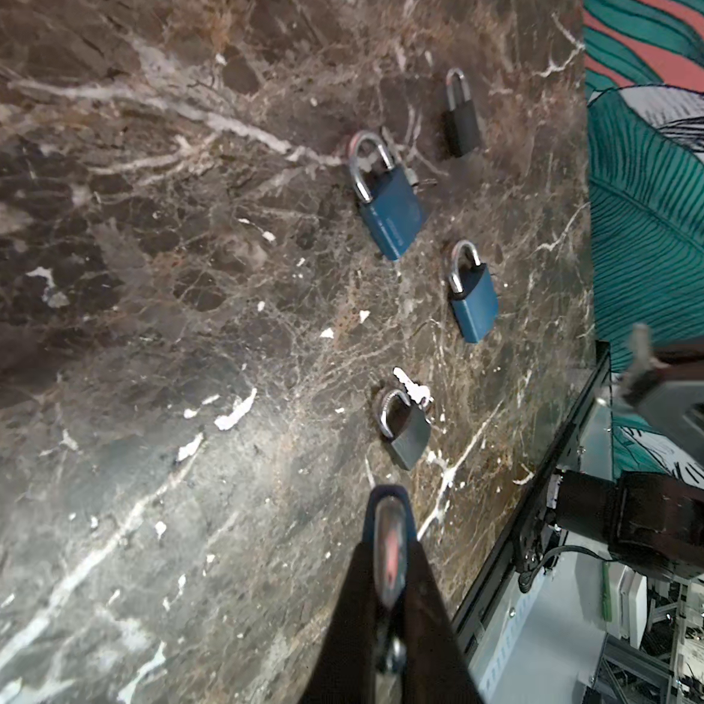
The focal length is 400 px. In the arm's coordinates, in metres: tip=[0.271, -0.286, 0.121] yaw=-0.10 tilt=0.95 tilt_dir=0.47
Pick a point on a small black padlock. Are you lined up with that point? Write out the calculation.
Small black padlock: at (463, 138)
Where the gripper would land if lowered straight down: (187, 470)
Error right in the image ≈ 0.177 m
Error up in the image ≈ 0.172 m
Image right, in the arm's axes = (cos(yaw), sin(yaw)) = (cos(-0.10), sin(-0.10)) = (0.995, -0.100)
Image up, in the arm's axes = (-sin(yaw), cos(yaw)) = (0.100, 0.995)
Move = error right × image right + error up × image up = 0.177 × (0.995, -0.100) + 0.172 × (0.100, 0.995) = (0.193, 0.153) m
Target = tip + move = (0.271, -0.286) + (0.193, 0.153) = (0.464, -0.133) m
Length of the move = √(0.193² + 0.153²) = 0.246 m
Lined up (within 0.02 m)? 0.246 ≥ 0.02, so no
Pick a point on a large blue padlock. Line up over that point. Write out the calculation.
Large blue padlock: at (391, 210)
Where the gripper would land if lowered straight down: (187, 470)
Error right in the image ≈ 0.099 m
Error up in the image ≈ 0.110 m
Image right, in the arm's axes = (cos(yaw), sin(yaw)) = (cos(-0.10), sin(-0.10)) = (0.995, -0.100)
Image up, in the arm's axes = (-sin(yaw), cos(yaw)) = (0.100, 0.995)
Move = error right × image right + error up × image up = 0.099 × (0.995, -0.100) + 0.110 × (0.100, 0.995) = (0.110, 0.100) m
Target = tip + move = (0.271, -0.286) + (0.110, 0.100) = (0.381, -0.186) m
Length of the move = √(0.110² + 0.100²) = 0.149 m
Already lined up (within 0.02 m)? 0.149 ≥ 0.02, so no
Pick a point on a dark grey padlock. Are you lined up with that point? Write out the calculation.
Dark grey padlock: at (403, 427)
Where the gripper would land if lowered straight down: (187, 470)
Error right in the image ≈ 0.122 m
Error up in the image ≈ -0.005 m, ignoring height (the point only appears above the landing spot because of the viewpoint)
Image right, in the arm's axes = (cos(yaw), sin(yaw)) = (cos(-0.10), sin(-0.10)) = (0.995, -0.100)
Image up, in the arm's axes = (-sin(yaw), cos(yaw)) = (0.100, 0.995)
Move = error right × image right + error up × image up = 0.122 × (0.995, -0.100) + (-0.005) × (0.100, 0.995) = (0.121, -0.017) m
Target = tip + move = (0.271, -0.286) + (0.121, -0.017) = (0.392, -0.303) m
Length of the move = √(0.121² + (-0.017)²) = 0.122 m
Lined up (within 0.02 m)? 0.122 ≥ 0.02, so no
